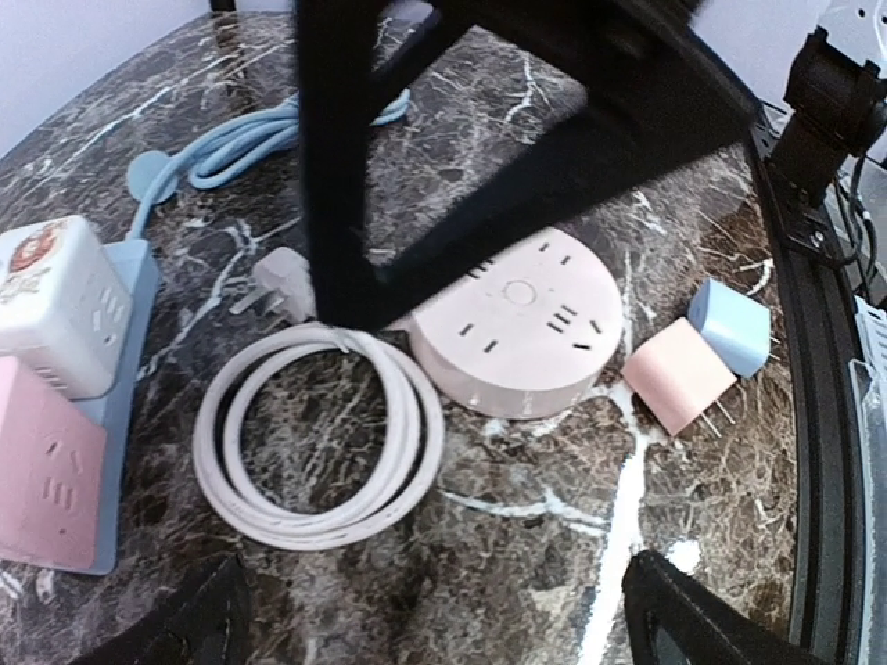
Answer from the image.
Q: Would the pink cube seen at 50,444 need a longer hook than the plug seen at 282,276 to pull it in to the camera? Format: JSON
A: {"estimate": "no"}
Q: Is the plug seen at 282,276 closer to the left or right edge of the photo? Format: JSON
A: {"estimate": "left"}
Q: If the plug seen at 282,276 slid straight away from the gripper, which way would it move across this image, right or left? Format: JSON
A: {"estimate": "left"}
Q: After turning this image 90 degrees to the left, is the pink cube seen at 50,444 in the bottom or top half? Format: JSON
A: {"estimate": "bottom"}
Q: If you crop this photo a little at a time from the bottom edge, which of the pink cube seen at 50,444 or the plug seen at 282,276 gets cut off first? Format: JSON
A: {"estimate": "the pink cube"}
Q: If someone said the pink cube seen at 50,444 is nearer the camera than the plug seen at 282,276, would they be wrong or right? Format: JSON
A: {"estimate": "right"}
